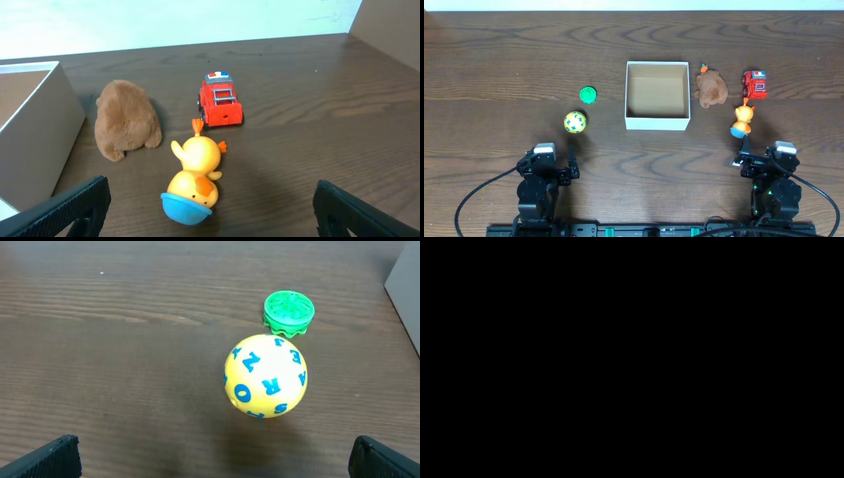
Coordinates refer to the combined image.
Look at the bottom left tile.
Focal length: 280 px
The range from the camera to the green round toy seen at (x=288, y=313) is two hundred ninety millimetres.
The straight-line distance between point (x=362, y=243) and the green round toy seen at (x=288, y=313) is two hundred thirty-eight millimetres.
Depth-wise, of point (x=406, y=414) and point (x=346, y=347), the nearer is point (x=406, y=414).
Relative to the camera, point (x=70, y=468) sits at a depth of ninety-two millimetres.
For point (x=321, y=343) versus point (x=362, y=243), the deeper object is point (x=362, y=243).
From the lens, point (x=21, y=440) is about two hundred thirty-three millimetres away.
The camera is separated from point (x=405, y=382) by two hundred fifty-nine millimetres.
